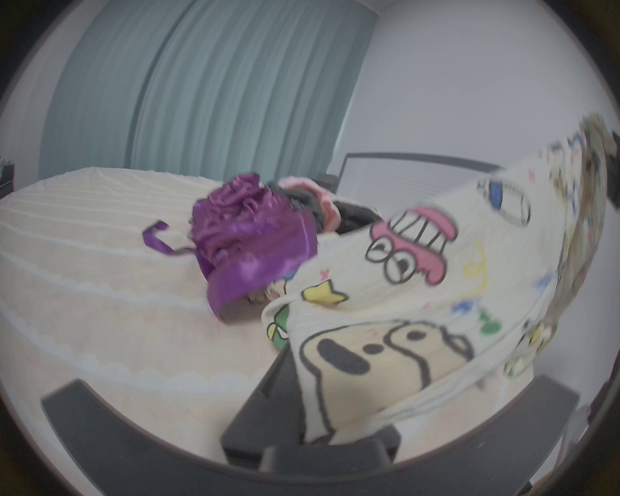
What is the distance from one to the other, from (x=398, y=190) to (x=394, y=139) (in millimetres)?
366

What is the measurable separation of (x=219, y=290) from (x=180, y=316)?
4.7cm

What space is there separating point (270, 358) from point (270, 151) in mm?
1491

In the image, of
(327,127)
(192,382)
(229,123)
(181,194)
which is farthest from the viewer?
(327,127)

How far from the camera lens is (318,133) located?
1.395 meters

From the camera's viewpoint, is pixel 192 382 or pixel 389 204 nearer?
pixel 192 382

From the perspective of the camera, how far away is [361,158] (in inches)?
42.71

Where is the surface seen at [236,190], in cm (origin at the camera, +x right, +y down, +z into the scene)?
(-14.1, -11.1, 30.0)

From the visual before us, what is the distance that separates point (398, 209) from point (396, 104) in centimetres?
75.8

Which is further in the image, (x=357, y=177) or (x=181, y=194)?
(x=357, y=177)

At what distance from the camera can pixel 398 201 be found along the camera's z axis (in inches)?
31.12

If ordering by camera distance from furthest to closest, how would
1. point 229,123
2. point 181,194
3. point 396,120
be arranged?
point 229,123 → point 396,120 → point 181,194

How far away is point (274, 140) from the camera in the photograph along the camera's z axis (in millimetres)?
1237

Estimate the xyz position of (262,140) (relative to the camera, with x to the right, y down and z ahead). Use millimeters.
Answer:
(-381, -883, 1206)

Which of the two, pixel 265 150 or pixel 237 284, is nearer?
pixel 237 284

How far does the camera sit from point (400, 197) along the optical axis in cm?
78.4

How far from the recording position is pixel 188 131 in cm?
95.2

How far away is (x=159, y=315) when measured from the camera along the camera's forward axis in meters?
0.111

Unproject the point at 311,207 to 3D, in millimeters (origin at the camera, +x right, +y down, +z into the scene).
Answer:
(4, -77, 310)

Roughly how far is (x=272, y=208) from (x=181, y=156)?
1.372 metres

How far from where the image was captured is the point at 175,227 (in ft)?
0.830

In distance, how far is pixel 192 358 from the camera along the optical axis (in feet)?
0.309

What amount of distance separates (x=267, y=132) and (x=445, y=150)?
125.6 centimetres
